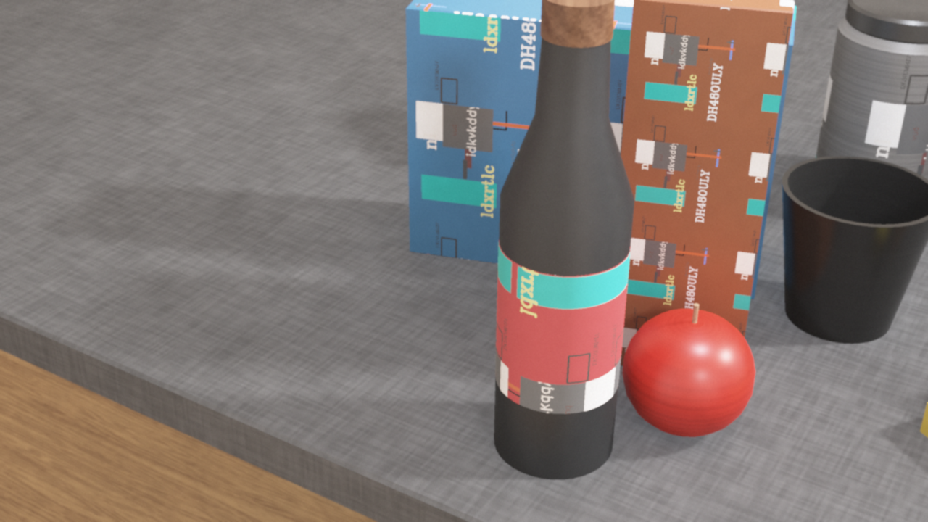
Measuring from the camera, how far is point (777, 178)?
0.871m

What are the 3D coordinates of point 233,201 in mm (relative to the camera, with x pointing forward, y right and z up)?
(834, -158, 40)

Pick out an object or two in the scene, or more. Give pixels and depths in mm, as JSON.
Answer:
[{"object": "cup", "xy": [849, 258], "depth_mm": 654}]

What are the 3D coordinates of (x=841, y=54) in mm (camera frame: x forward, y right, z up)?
(802, 248, 136)

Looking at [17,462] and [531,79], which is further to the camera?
[17,462]

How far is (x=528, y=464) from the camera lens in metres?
0.588

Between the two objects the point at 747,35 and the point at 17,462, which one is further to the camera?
the point at 17,462

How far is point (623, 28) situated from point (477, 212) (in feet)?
0.490

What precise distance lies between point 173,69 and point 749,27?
61.5cm

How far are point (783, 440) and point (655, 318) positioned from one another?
0.090 m

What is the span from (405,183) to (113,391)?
269 millimetres

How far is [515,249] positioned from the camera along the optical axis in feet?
1.760

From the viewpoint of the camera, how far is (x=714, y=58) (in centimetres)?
57.1

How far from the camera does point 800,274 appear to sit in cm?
68.3

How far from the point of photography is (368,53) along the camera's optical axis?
1078 mm

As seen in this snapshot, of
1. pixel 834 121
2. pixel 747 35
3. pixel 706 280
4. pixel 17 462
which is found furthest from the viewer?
pixel 17 462

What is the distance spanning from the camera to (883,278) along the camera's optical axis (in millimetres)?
661

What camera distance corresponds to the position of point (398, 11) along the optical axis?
1174 millimetres
